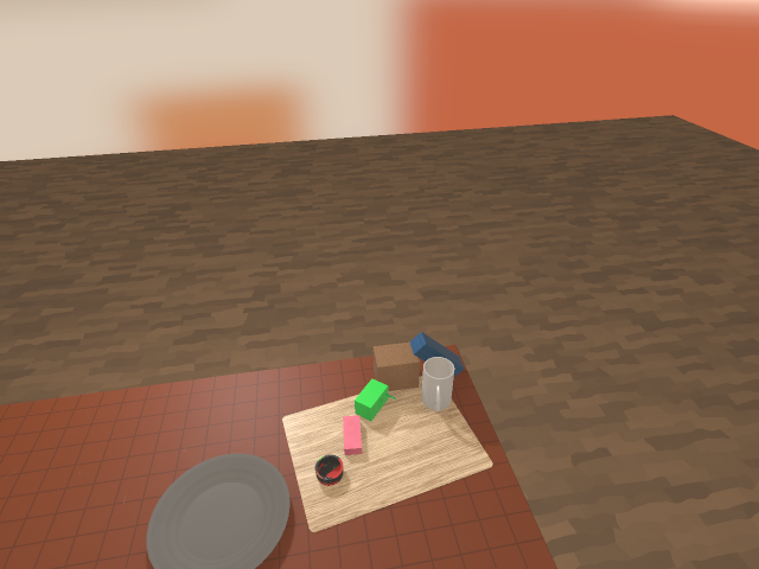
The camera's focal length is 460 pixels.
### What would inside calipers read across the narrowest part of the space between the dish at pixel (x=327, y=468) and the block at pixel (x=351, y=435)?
2 centimetres.

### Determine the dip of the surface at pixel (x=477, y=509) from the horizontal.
0°.

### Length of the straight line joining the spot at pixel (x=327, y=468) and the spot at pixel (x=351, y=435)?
8 centimetres.

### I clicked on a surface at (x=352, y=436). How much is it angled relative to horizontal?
0°.

